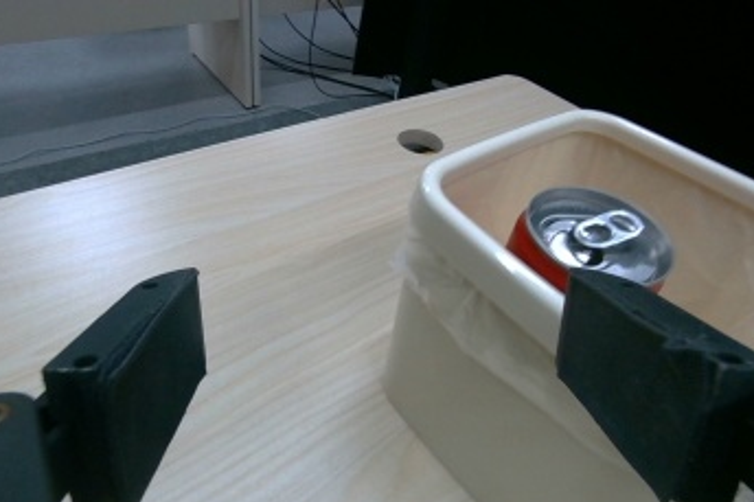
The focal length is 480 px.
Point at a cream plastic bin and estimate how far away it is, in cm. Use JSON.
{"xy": [487, 404], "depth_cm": 20.7}
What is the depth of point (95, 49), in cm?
202.5
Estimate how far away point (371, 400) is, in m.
0.290
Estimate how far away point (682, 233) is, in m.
0.254
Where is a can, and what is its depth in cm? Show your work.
Position in the image: (584, 229)
Edge pixels: (509, 238), (667, 238)
Span in pixels = 667 − 509 = 158 px
True span ≈ 5.7 cm
Distance from the camera = focal length × true span ÷ span in pixels = 480 × 5.7 ÷ 158 = 17.3 cm
